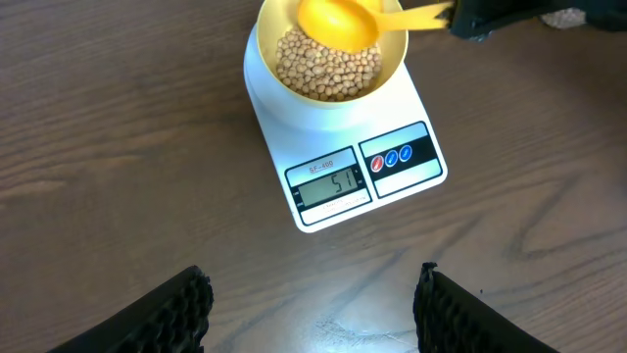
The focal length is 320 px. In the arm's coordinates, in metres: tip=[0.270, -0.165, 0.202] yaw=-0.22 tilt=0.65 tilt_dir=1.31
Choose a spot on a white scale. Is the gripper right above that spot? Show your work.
White scale: at (358, 158)
Going straight down, the gripper lands at: (309, 256)
Offset right in the picture: about 0.045 m
Offset up in the picture: about 0.089 m
Picture right, in the arm's axes = (cos(yaw), sin(yaw)) = (cos(-0.22), sin(-0.22)) = (0.976, -0.218)
Picture up, in the arm's axes = (-sin(yaw), cos(yaw)) = (0.218, 0.976)
Move = offset right * picture right + offset up * picture up = 0.045 * (0.976, -0.218) + 0.089 * (0.218, 0.976) = (0.063, 0.077) m
Goal = tip + move = (0.270, -0.165) + (0.063, 0.077) = (0.333, -0.088) m
Length of the move = sqrt(0.063^2 + 0.077^2) = 0.099 m
Lined up (within 0.02 m)? 0.099 >= 0.02, so no
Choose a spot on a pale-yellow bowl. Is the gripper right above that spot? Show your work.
Pale-yellow bowl: at (277, 14)
Going straight down, the gripper lands at: (309, 256)
Offset right in the picture: about -0.028 m
Offset up in the picture: about 0.197 m
Picture right, in the arm's axes = (cos(yaw), sin(yaw)) = (cos(-0.22), sin(-0.22)) = (0.976, -0.218)
Picture up, in the arm's axes = (-sin(yaw), cos(yaw)) = (0.218, 0.976)
Move = offset right * picture right + offset up * picture up = -0.028 * (0.976, -0.218) + 0.197 * (0.218, 0.976) = (0.016, 0.198) m
Goal = tip + move = (0.270, -0.165) + (0.016, 0.198) = (0.286, 0.033) m
Length of the move = sqrt(0.016^2 + 0.198^2) = 0.199 m
Lined up (within 0.02 m)? 0.199 >= 0.02, so no
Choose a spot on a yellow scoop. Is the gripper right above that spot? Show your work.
Yellow scoop: at (345, 25)
Going straight down, the gripper lands at: (309, 256)
Offset right in the picture: about 0.027 m
Offset up in the picture: about 0.181 m
Picture right, in the arm's axes = (cos(yaw), sin(yaw)) = (cos(-0.22), sin(-0.22)) = (0.976, -0.218)
Picture up, in the arm's axes = (-sin(yaw), cos(yaw)) = (0.218, 0.976)
Move = offset right * picture right + offset up * picture up = 0.027 * (0.976, -0.218) + 0.181 * (0.218, 0.976) = (0.066, 0.171) m
Goal = tip + move = (0.270, -0.165) + (0.066, 0.171) = (0.336, 0.006) m
Length of the move = sqrt(0.066^2 + 0.171^2) = 0.183 m
Lined up (within 0.02 m)? 0.183 >= 0.02, so no
